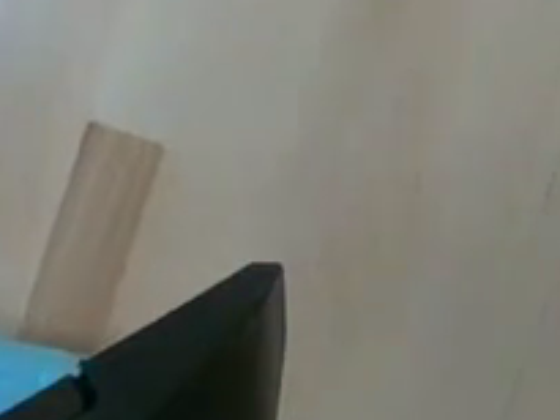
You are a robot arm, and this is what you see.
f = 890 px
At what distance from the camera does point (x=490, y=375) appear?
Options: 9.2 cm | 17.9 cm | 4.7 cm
17.9 cm
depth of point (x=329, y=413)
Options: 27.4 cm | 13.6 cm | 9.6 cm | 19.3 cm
19.3 cm
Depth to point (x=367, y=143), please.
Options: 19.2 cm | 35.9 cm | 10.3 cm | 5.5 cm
19.2 cm
